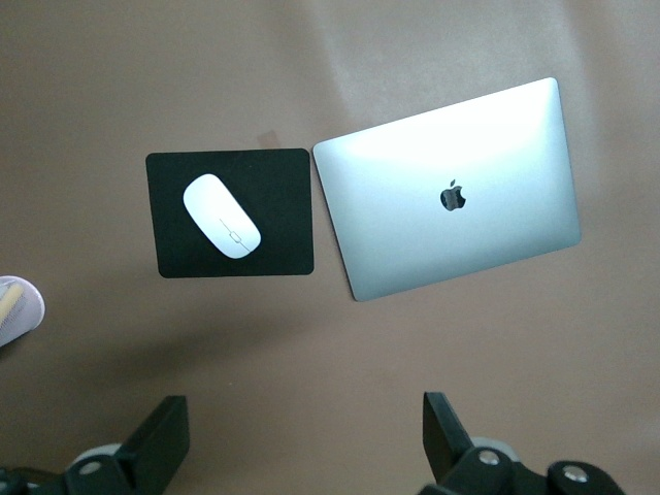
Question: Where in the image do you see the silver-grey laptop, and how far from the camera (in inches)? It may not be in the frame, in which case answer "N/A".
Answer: (454, 201), 19.8 inches

